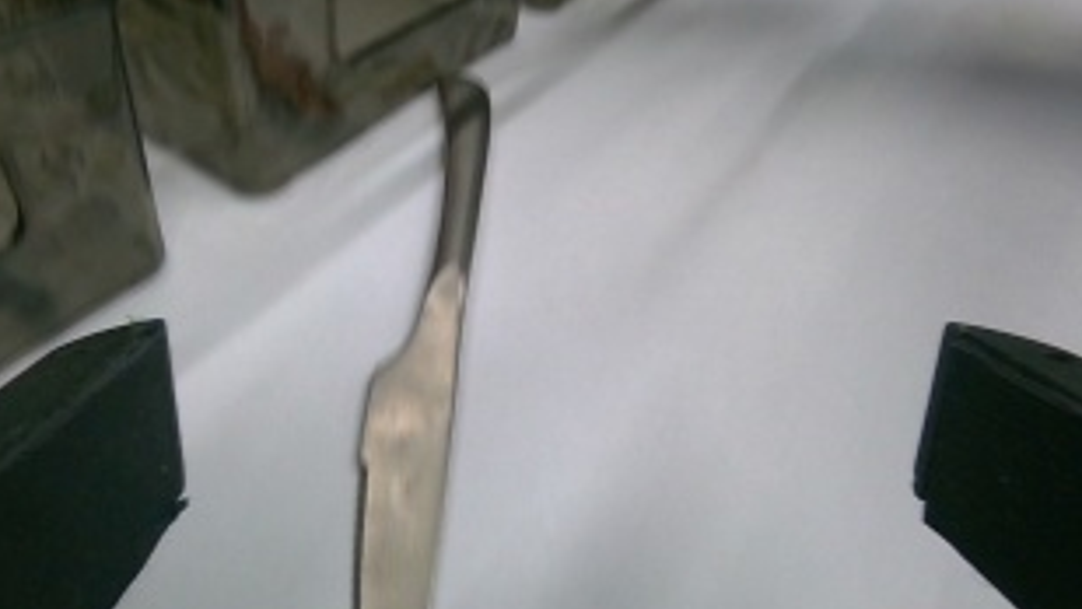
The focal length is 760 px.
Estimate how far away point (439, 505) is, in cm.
16.7
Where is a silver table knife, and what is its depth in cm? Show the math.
Pixel: (414, 456)
Edges: (368, 390), (454, 400)
Span in the image = √((454 − 368)² + (400 − 390)²) = 87 px
Physical span ≈ 2.1 cm
Distance = focal length × physical span / span in the image = 760 × 2.1 / 87 = 18.3 cm
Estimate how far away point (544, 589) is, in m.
0.16
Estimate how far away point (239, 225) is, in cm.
22.2
